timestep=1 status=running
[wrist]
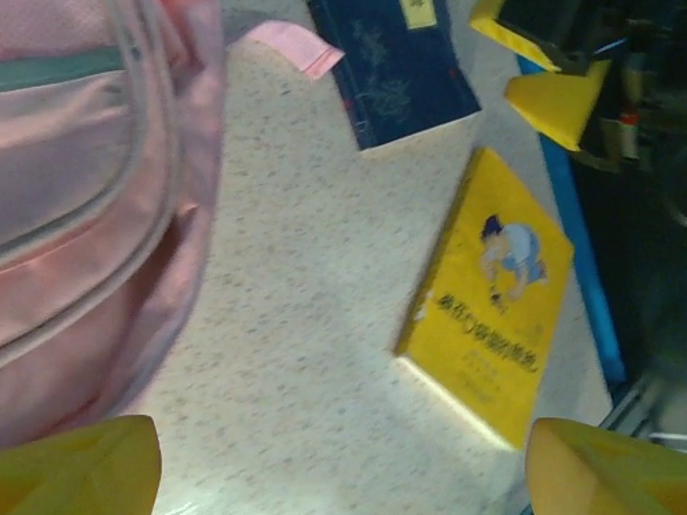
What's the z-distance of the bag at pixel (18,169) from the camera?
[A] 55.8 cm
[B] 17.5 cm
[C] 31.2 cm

B

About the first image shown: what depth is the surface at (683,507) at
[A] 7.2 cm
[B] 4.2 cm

A

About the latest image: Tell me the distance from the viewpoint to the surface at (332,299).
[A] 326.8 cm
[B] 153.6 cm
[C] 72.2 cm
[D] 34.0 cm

D

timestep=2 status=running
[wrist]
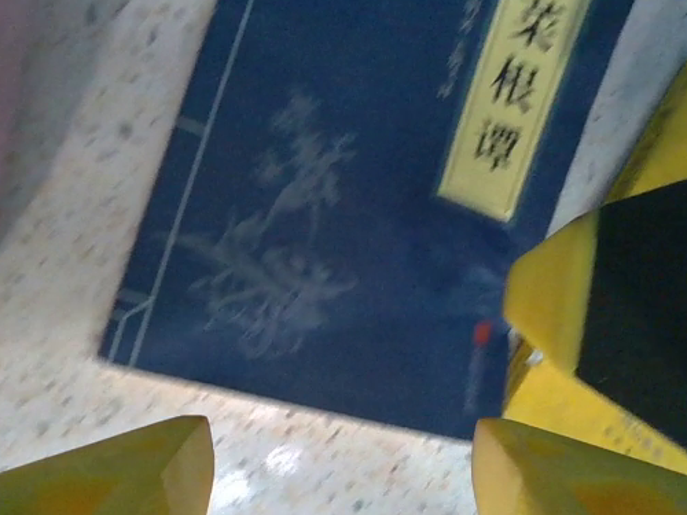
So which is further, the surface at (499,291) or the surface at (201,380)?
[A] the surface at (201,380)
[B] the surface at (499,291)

B

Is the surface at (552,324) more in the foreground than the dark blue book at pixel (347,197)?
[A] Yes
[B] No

A

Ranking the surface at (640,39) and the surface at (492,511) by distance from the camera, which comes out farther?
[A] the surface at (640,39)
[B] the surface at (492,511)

A

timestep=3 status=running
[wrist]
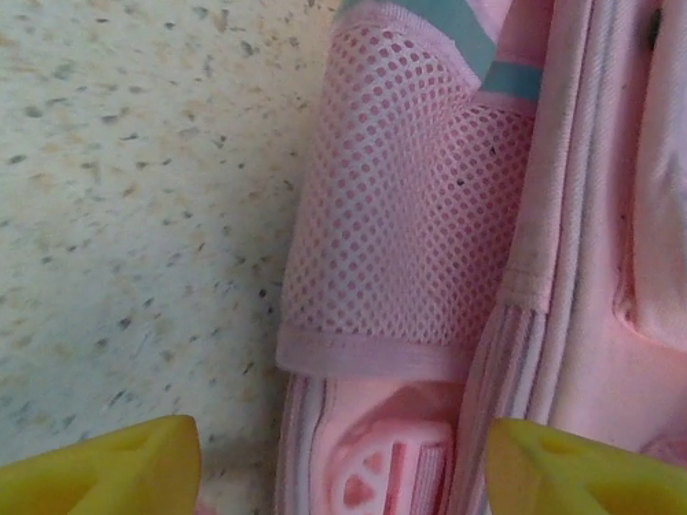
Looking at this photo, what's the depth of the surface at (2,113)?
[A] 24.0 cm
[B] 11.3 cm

B

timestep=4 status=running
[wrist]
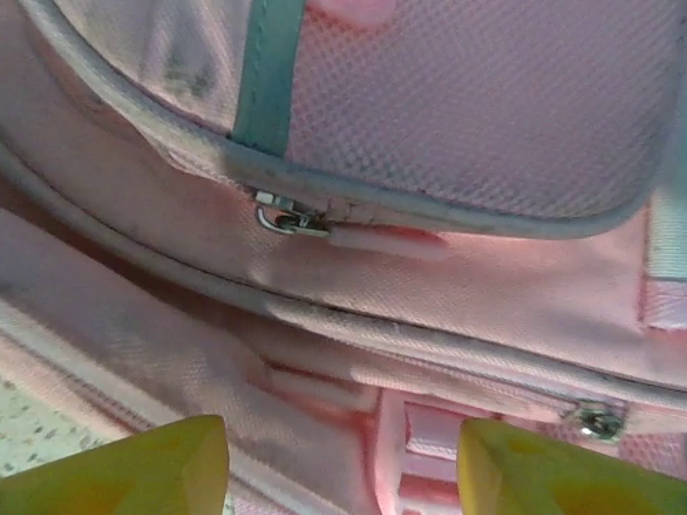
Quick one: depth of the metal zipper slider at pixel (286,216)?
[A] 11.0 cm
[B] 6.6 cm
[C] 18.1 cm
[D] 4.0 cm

A

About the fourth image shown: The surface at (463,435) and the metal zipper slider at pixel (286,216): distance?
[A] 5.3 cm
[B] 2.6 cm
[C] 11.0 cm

A

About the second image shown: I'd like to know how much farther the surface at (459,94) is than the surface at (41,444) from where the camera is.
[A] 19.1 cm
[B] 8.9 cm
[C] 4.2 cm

C

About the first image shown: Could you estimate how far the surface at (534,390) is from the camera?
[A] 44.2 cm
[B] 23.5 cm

A

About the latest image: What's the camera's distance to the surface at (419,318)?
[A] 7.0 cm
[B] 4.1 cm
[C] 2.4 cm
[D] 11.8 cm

D

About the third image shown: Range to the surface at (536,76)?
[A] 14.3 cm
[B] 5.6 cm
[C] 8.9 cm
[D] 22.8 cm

A

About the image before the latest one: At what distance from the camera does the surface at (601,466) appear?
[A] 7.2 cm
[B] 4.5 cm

A

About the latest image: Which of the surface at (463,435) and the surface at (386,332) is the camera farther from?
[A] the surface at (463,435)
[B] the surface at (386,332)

B

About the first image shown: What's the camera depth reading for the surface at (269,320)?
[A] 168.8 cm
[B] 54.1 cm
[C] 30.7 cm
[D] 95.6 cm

C

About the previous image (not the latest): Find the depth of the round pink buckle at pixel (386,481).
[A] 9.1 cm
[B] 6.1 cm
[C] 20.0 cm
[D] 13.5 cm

D

